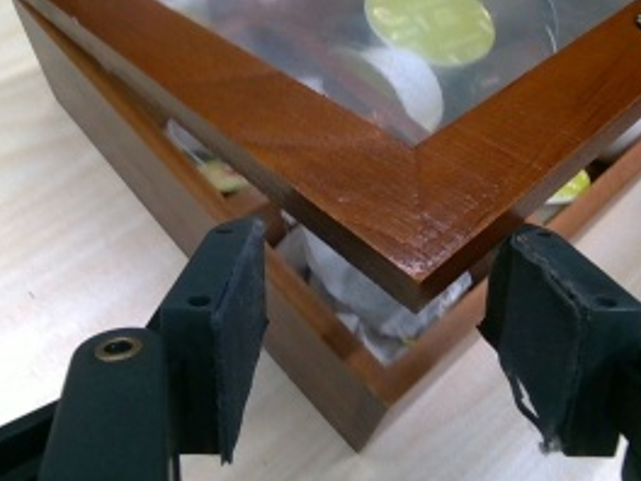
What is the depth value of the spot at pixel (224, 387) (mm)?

The estimated depth of the spot at pixel (224, 387) from the camera is 76 millimeters.

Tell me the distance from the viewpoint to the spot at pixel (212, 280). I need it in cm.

The z-distance from the camera to the spot at pixel (212, 280) is 8.1 centimeters.

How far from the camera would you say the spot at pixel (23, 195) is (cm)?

From the viewpoint of this photo, the spot at pixel (23, 195) is 20.1 centimeters away.

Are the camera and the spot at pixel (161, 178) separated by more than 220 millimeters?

No.

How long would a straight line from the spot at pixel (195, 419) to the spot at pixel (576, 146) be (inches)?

The spot at pixel (195, 419) and the spot at pixel (576, 146) sit about 3.4 inches from each other.

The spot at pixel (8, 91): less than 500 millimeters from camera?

Yes.

